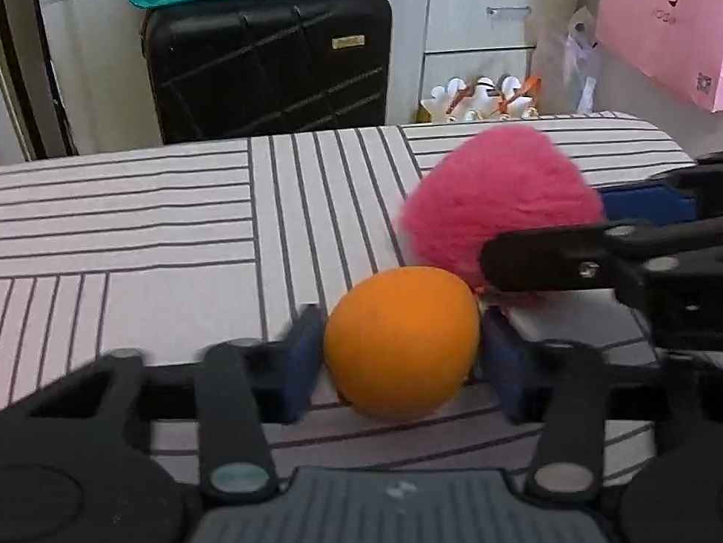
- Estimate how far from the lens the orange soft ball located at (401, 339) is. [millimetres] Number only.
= 128
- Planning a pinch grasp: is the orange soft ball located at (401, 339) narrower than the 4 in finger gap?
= yes
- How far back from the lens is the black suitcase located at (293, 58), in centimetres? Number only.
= 74.1
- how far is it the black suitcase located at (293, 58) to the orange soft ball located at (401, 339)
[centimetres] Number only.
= 66.6
